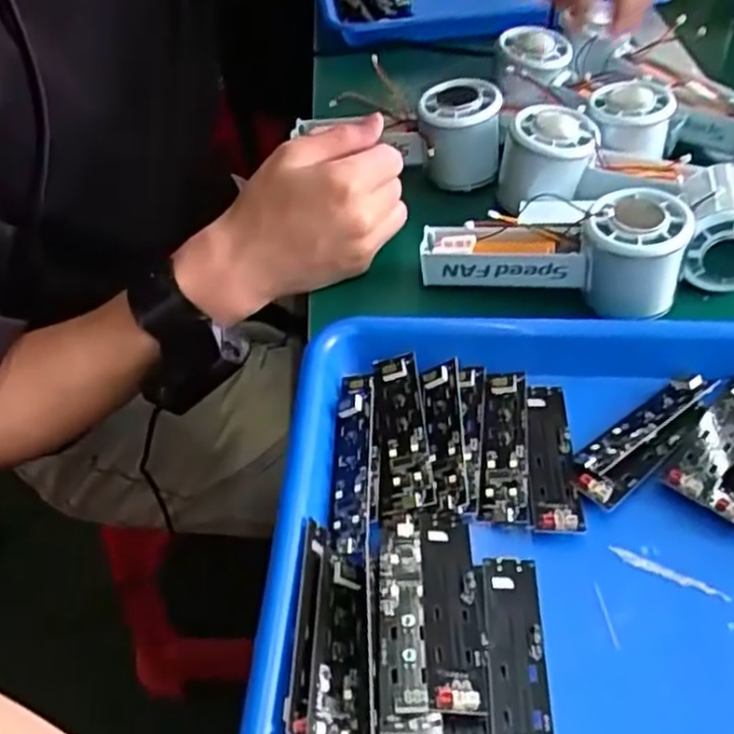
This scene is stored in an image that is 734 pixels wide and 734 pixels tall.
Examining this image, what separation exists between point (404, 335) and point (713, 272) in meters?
0.197

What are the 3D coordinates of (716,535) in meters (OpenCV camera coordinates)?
(0.162, 0.078, 0.342)

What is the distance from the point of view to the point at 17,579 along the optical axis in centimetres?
114.8

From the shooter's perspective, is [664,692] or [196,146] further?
[196,146]

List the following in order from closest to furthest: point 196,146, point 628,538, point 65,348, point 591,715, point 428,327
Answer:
point 591,715, point 628,538, point 428,327, point 65,348, point 196,146

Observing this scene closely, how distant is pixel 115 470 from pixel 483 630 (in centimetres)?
41.0

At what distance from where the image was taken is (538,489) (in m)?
0.355

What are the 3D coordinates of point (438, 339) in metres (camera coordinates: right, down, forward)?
(0.039, -0.015, 0.405)

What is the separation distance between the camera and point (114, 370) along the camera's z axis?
459mm

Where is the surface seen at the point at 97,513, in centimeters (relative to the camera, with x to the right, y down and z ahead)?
(-24.7, 13.5, 67.6)

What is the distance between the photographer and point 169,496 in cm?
62.7

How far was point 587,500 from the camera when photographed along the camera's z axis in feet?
1.146

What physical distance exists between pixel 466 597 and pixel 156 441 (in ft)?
1.181

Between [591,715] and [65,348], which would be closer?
[591,715]

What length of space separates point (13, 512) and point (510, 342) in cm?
102.5

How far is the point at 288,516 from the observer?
0.331m

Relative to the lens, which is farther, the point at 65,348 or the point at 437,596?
the point at 65,348

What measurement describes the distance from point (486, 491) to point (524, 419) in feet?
0.158

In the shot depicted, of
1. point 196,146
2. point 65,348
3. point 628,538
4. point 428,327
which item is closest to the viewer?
point 628,538

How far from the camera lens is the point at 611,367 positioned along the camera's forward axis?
1.343 ft

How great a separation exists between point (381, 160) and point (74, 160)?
25.0 cm

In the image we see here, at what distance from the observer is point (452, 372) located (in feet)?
1.311

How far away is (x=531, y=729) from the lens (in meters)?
0.283
